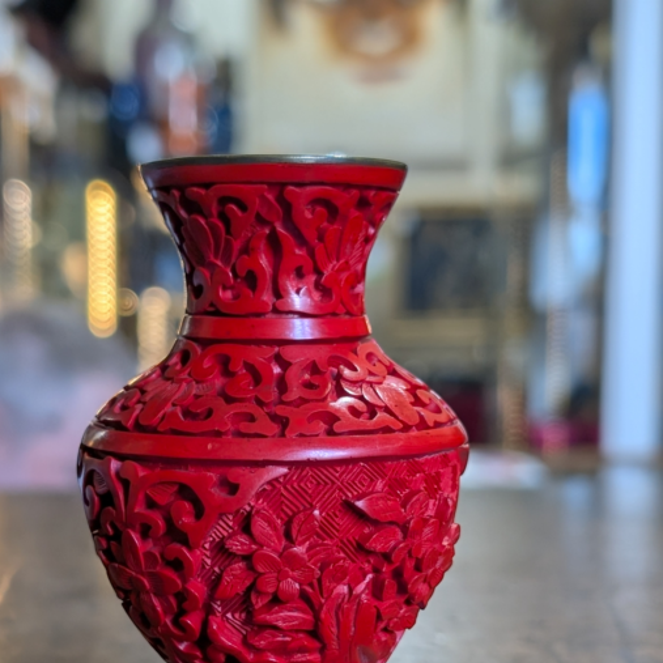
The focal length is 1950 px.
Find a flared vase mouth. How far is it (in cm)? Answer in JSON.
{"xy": [273, 170], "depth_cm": 40.9}
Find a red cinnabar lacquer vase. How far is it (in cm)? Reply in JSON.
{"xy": [273, 513], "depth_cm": 41.1}
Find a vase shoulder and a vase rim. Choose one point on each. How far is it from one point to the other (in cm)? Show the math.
Vase shoulder: pixel (280, 392), depth ~ 41.8 cm
Vase rim: pixel (271, 158), depth ~ 40.9 cm
Difference across the image ~ 4.9 cm
Depth difference = 41.8 - 40.9 = 0.9 cm
Straight-line distance = sqrt(difference across the image**2 + depth difference**2) = sqrt(4.9**2 + 0.9**2) = 5.0 cm
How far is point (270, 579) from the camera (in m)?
0.414
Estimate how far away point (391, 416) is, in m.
0.421
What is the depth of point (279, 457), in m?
0.408
